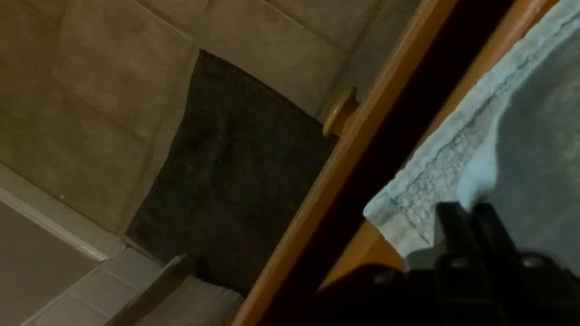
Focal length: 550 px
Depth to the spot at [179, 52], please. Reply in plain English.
Looks like 1.29 m.
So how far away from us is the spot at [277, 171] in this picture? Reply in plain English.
It's about 1.30 m away.
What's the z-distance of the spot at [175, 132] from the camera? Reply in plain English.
About 1.38 m.
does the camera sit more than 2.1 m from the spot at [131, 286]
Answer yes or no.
No
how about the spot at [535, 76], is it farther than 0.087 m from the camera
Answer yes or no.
Yes
